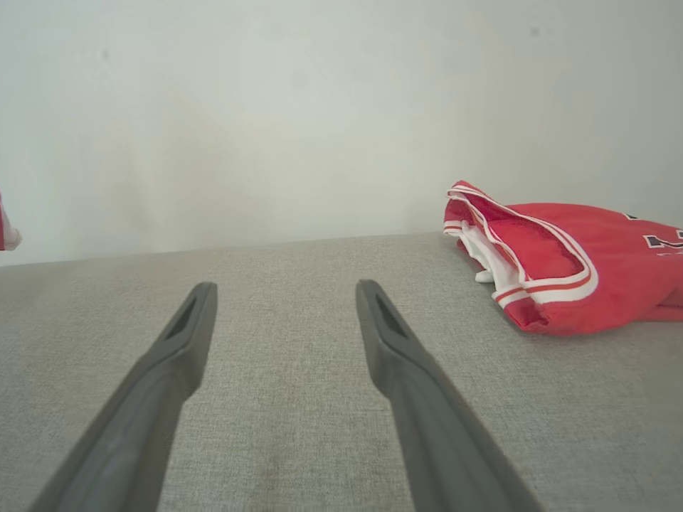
the spot at pixel column 564, row 216 range from camera: 13.2 in
which nearer the spot at pixel column 198, row 463 or the spot at pixel column 212, row 84: the spot at pixel column 198, row 463
the spot at pixel column 22, row 216 z-depth: 22.1 in
depth at the spot at pixel column 583, row 375: 8.7 in
the spot at pixel column 198, row 463 to the spot at pixel column 601, row 270 straight line: 11.7 in
point-to-point distance the spot at pixel column 22, row 216–the spot at pixel column 99, row 111: 10.2 in
